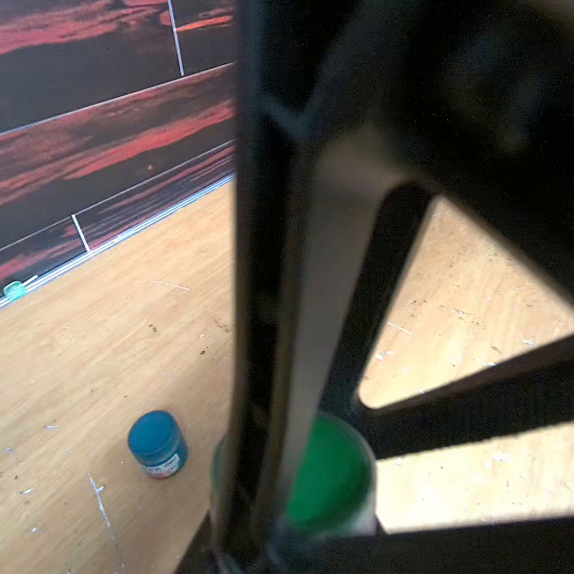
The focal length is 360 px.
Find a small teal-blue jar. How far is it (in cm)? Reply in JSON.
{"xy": [157, 445], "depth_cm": 23.9}
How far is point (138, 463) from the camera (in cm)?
26.7
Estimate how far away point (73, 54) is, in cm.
40.5
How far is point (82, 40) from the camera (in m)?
0.407
